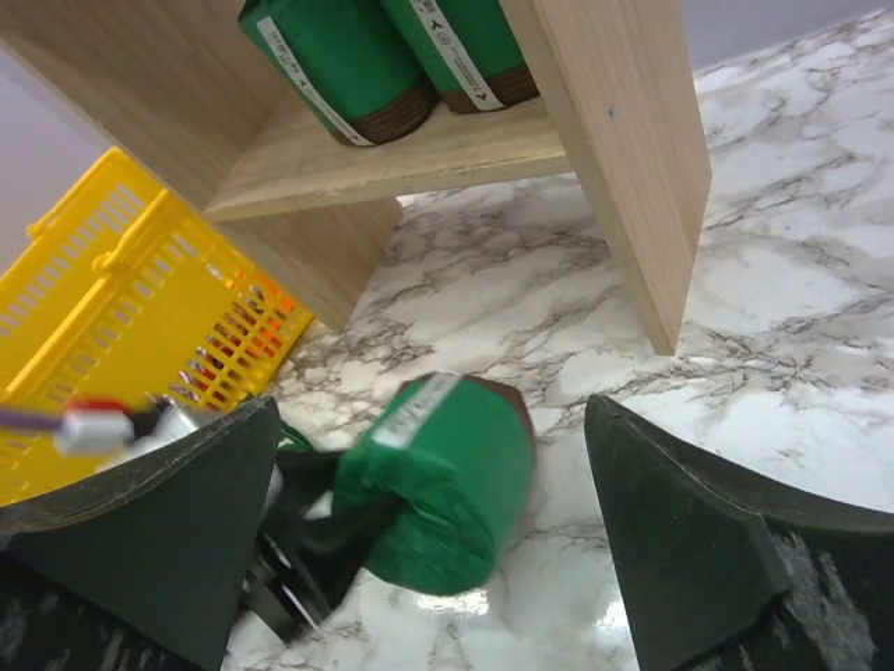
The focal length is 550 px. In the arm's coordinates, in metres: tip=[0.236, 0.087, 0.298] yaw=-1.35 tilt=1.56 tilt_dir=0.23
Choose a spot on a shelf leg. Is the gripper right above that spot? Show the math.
Shelf leg: pixel (606, 59)
Spot straight below the gripper: (663, 620)
Error right in the image ≈ 0.078 m (measured in the arm's xy plane; from this camera angle, the point appears left of the landing spot)
Error up in the image ≈ 0.221 m
Image right, in the arm's axes = (cos(yaw), sin(yaw)) = (cos(-1.35), sin(-1.35)) = (0.219, -0.976)
Image up, in the arm's axes = (-sin(yaw), cos(yaw)) = (0.976, 0.219)
Move = error right × image right + error up × image up = 0.078 × (0.219, -0.976) + 0.221 × (0.976, 0.219) = (0.233, -0.028) m
Target = tip + move = (0.236, 0.087) + (0.233, -0.028) = (0.469, 0.059) m
Length of the move = √(0.233² + (-0.028)²) = 0.235 m
Lined up (within 0.02 m)? 0.235 ≥ 0.02, so no
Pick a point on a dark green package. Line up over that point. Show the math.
Dark green package: pixel (449, 446)
Spot straight below the gripper: (663, 620)
Error right in the image ≈ -0.069 m
Error up in the image ≈ 0.071 m
Image right, in the arm's axes = (cos(yaw), sin(yaw)) = (cos(-1.35), sin(-1.35)) = (0.219, -0.976)
Image up, in the arm's axes = (-sin(yaw), cos(yaw)) = (0.976, 0.219)
Move = error right × image right + error up × image up = -0.069 × (0.219, -0.976) + 0.071 × (0.976, 0.219) = (0.054, 0.083) m
Target = tip + move = (0.236, 0.087) + (0.054, 0.083) = (0.290, 0.170) m
Length of the move = √(0.054² + 0.083²) = 0.099 m
Lined up before the move (within 0.02 m)? 0.099 ≥ 0.02, so no
